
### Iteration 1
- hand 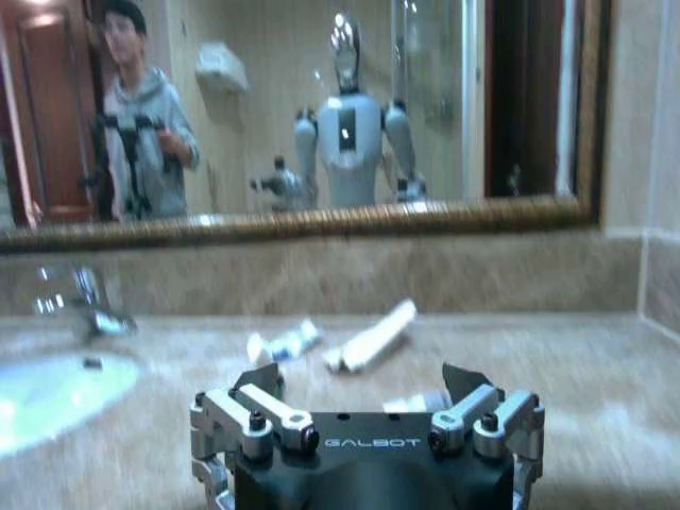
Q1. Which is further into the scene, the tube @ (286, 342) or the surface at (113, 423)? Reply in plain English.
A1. The tube @ (286, 342) lies farther out.

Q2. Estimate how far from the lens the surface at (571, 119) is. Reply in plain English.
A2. 2.1ft from the camera.

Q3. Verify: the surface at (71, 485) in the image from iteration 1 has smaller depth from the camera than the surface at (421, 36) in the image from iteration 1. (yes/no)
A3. yes


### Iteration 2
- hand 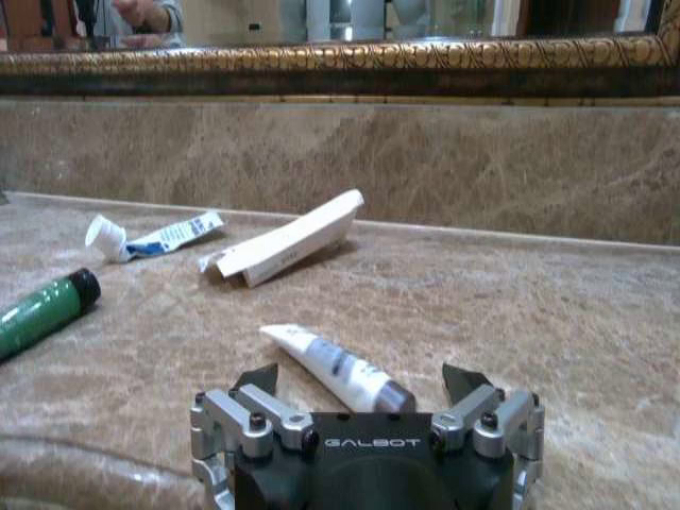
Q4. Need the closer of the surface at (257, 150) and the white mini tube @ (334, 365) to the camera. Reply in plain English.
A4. The white mini tube @ (334, 365), it seems.

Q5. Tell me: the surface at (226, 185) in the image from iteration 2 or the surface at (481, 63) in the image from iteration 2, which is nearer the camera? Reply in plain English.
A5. Closer: the surface at (481, 63) in the image from iteration 2

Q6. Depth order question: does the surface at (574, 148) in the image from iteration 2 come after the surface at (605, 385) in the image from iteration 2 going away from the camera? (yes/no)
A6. yes


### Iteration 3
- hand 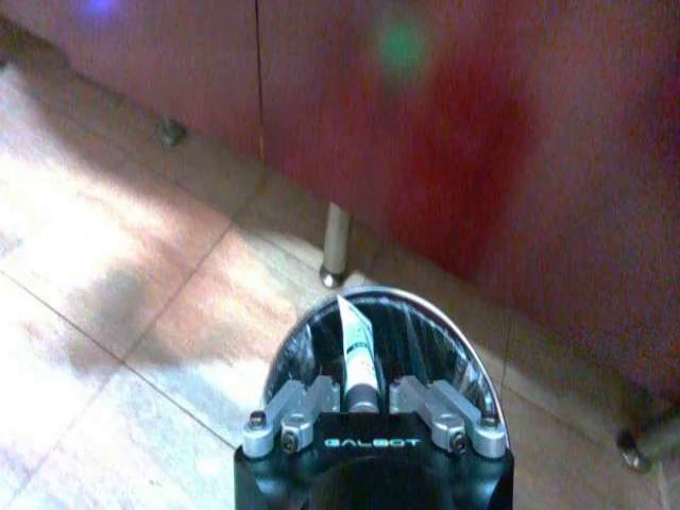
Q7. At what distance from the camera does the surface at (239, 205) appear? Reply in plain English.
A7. Estimated at 2.5ft.

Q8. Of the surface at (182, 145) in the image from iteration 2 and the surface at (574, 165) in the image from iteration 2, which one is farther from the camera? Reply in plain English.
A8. The more distant is the surface at (182, 145) in the image from iteration 2.

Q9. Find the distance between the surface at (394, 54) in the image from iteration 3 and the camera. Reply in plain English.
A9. It's about 1.3ft away.

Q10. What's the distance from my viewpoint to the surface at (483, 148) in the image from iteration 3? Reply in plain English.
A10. It's about 1.3ft away.

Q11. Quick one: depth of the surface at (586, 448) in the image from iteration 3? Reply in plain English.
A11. That's 2.0ft.

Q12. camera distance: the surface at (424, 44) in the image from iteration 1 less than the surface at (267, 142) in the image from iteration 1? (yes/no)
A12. yes

